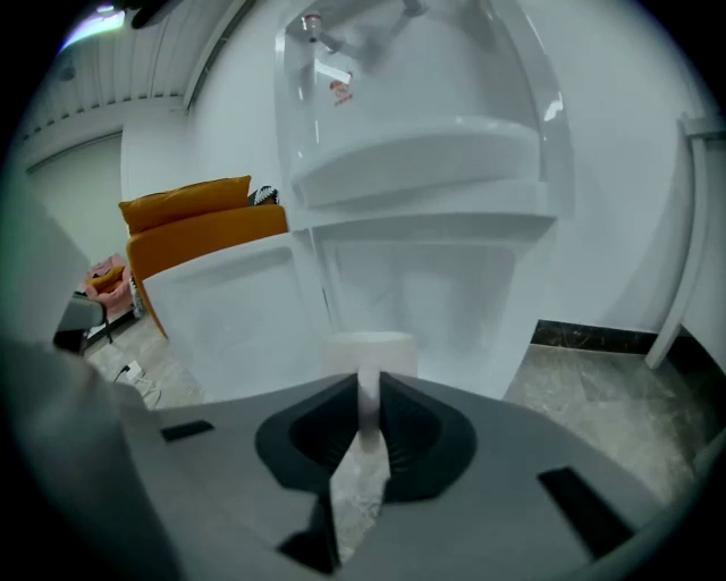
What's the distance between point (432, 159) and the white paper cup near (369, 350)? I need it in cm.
13.2
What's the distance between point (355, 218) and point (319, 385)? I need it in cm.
13.6
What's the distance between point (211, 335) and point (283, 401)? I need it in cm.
28.8
